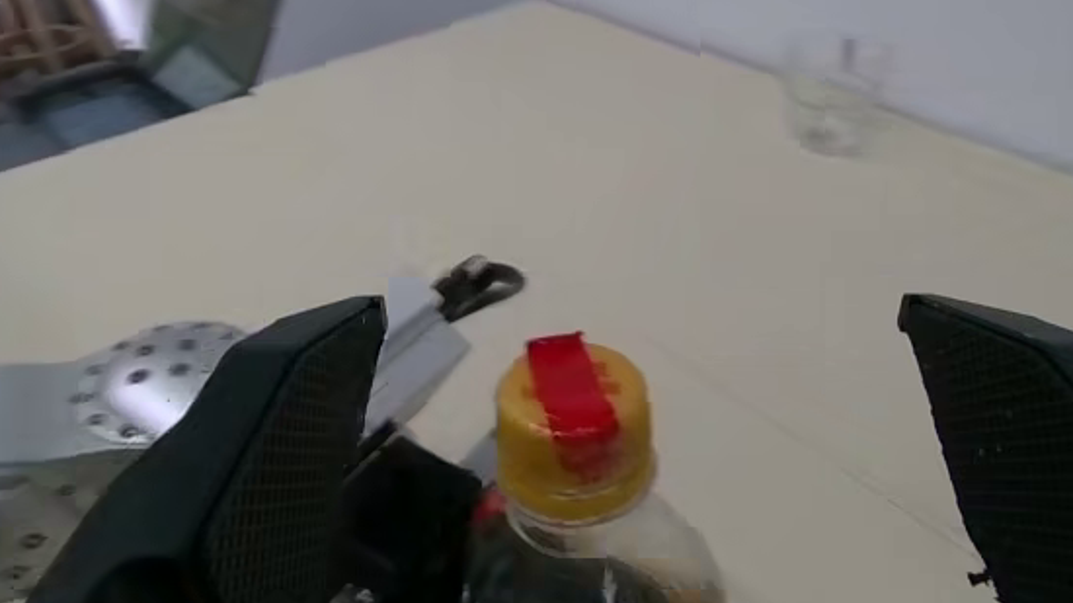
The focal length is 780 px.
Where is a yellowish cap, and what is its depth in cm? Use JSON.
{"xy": [572, 424], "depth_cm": 12.2}
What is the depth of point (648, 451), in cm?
13.2
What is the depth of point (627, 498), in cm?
13.3
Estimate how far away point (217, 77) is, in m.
1.011
